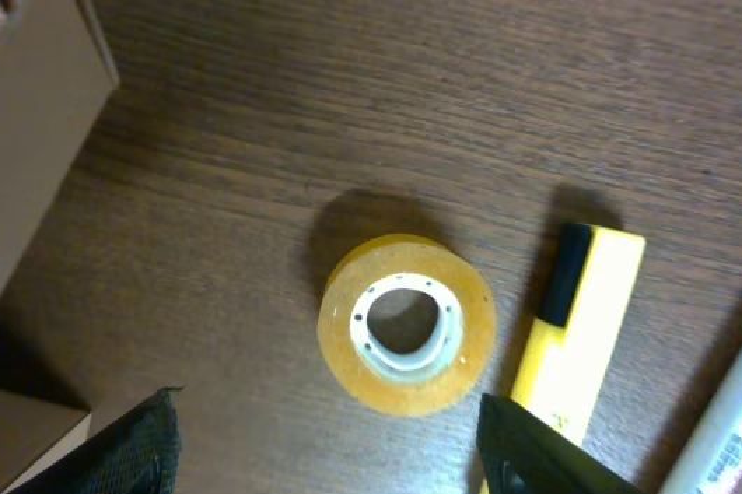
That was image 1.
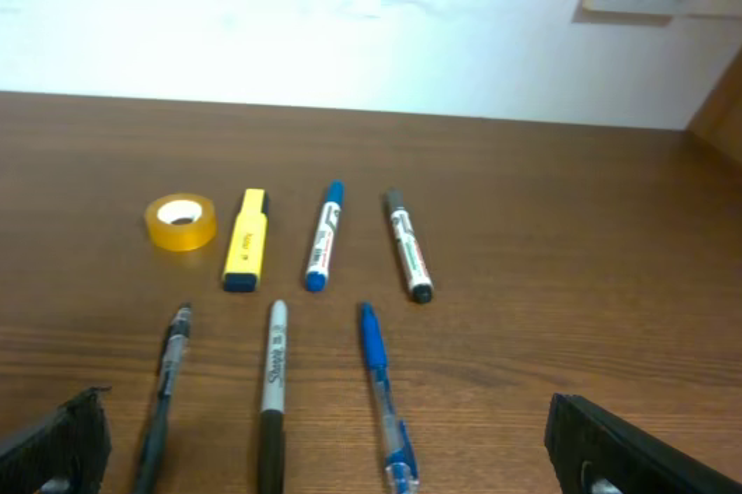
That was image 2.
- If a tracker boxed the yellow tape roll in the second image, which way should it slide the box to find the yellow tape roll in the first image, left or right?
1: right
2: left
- 1
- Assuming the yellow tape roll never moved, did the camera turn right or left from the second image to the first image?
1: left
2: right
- 1
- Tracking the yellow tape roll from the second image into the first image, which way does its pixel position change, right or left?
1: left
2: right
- 2
